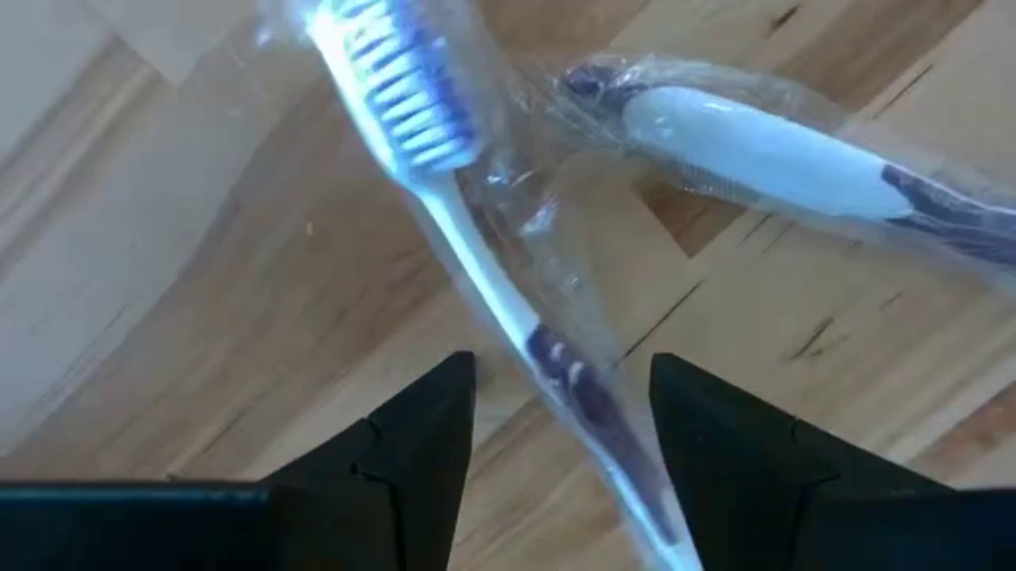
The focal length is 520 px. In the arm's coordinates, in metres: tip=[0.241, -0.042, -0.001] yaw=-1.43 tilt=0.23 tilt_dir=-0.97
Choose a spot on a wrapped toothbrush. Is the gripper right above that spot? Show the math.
Wrapped toothbrush: at (475, 272)
Spot straight below the gripper: (547, 362)
Gap right in the picture ~ -0.016 m
Gap up in the picture ~ 0.021 m
Picture right, in the arm's axes = (cos(yaw), sin(yaw)) = (cos(-1.43), sin(-1.43)) = (0.140, -0.990)
Picture up, in the arm's axes = (-sin(yaw), cos(yaw)) = (0.990, 0.140)
Move = gap right * picture right + gap up * picture up = -0.016 * (0.140, -0.990) + 0.021 * (0.990, 0.140) = (0.019, 0.019) m
Target = tip + move = (0.241, -0.042) + (0.019, 0.019) = (0.260, -0.023) m
Length of the move = sqrt(0.019**2 + 0.019**2) = 0.027 m
Lined up (within 0.02 m)? 0.027 >= 0.02, so no
